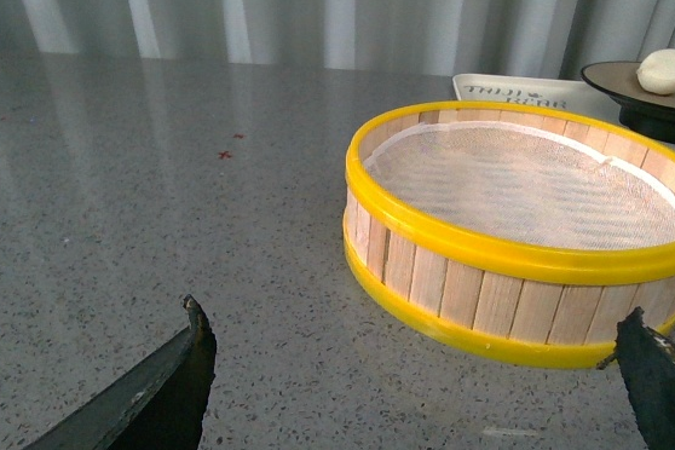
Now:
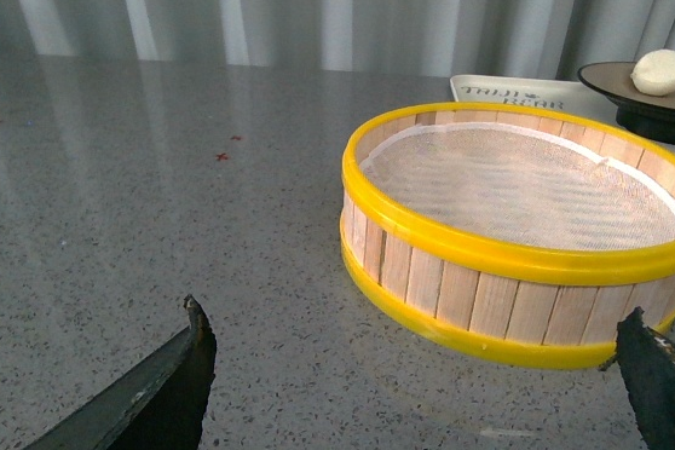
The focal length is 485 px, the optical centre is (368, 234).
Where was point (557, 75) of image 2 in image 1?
[560, 74]
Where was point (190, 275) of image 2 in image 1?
[193, 273]
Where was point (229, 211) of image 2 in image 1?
[231, 209]
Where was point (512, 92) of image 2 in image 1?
[515, 91]
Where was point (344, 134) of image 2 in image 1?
[347, 133]
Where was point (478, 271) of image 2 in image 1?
[482, 270]
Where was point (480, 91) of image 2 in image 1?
[483, 90]
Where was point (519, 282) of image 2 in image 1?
[523, 281]
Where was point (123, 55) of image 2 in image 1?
[126, 53]
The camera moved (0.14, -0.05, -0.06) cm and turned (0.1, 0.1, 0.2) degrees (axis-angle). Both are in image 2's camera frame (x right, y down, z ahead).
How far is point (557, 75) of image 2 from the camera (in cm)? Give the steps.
In image 1: (560, 74)
Lens distortion: small
With the camera's turn undone = (560, 74) rotated by (-0.1, -0.1, -0.2) degrees = (558, 74)
Parallax in x = 558 - 557 = 1 px, too small to triangulate
Depth by eye ~ 73.3 cm
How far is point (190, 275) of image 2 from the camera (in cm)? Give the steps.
In image 1: (193, 273)
Lens distortion: small
With the camera's turn undone = (193, 273) rotated by (-0.1, -0.1, -0.2) degrees = (192, 274)
Parallax in x = 192 - 190 = 2 px, too small to triangulate
Depth by eye ~ 28.7 cm
